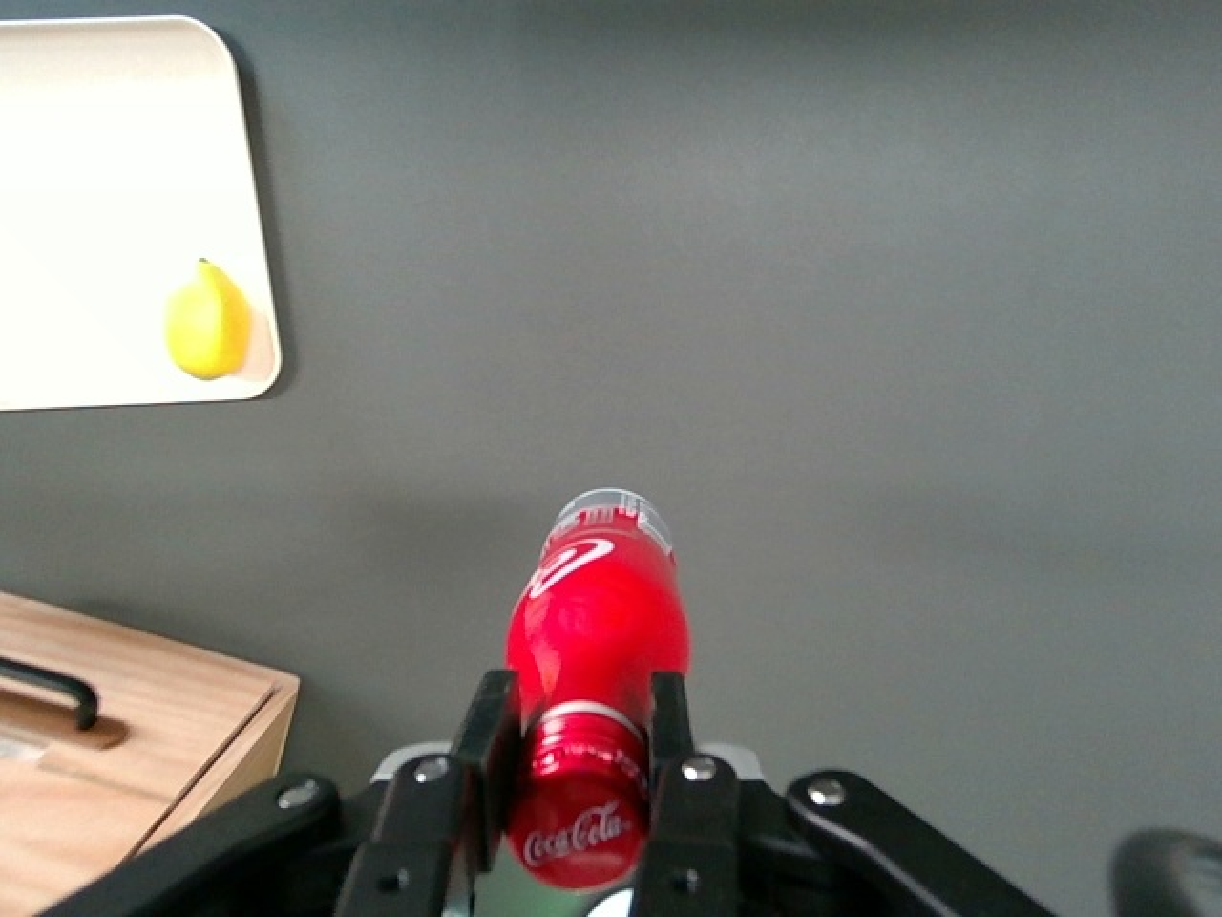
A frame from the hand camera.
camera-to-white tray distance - 0.525 m.
